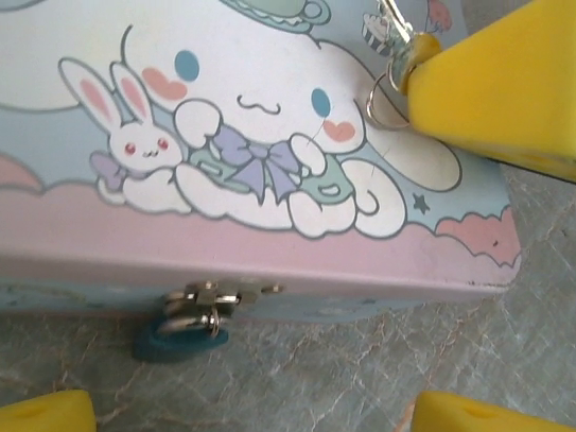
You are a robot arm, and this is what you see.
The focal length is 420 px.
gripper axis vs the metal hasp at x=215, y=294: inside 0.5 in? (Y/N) N
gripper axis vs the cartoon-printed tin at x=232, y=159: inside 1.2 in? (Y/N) N
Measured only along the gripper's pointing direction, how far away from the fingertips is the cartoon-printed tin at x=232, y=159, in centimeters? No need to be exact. Around 2 cm to go.
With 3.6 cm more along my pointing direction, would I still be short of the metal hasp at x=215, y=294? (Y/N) N
